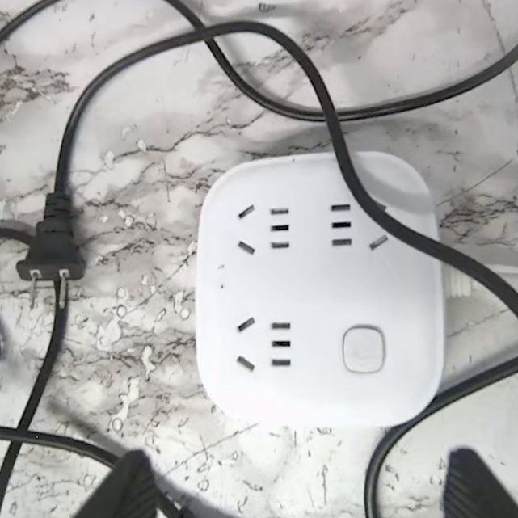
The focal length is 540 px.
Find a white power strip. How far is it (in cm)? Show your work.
Position in the image: (316, 289)
Opposite edges: (194, 284), (446, 288)
Size in the image = sqrt((446 - 194)**2 + (288 - 284)**2) = 252 px
Physical size ~ 10.1 cm
Depth = focal length * physical size / size in the image = 540 * 10.1 / 252 = 21.6 cm
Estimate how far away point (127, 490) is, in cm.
7.9
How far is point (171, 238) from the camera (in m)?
0.266
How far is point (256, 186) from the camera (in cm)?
22.8
